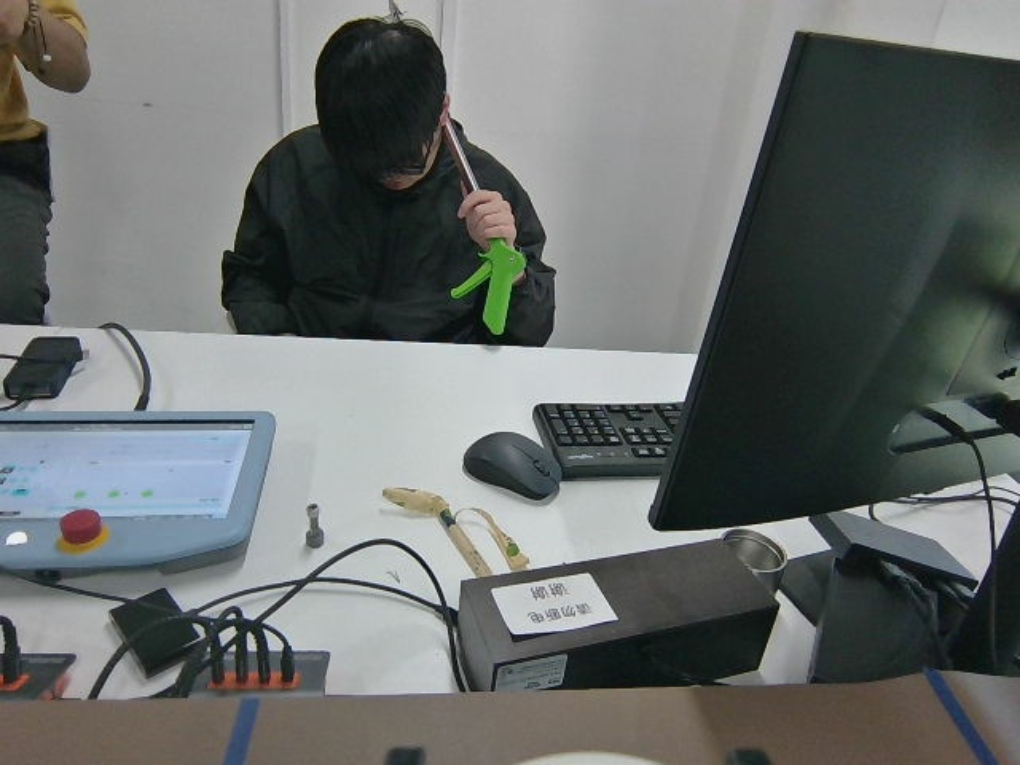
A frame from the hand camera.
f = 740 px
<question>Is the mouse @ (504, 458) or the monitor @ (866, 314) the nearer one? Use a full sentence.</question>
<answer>The nearer to the camera, of the mouse @ (504, 458) and the monitor @ (866, 314), is the monitor.</answer>
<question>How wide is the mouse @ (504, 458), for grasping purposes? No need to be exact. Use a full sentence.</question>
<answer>The mouse @ (504, 458) is approximately 61 mm in width.</answer>
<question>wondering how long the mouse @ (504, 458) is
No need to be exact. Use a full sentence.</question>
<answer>Physically, the mouse @ (504, 458) is about 103 mm in length.</answer>
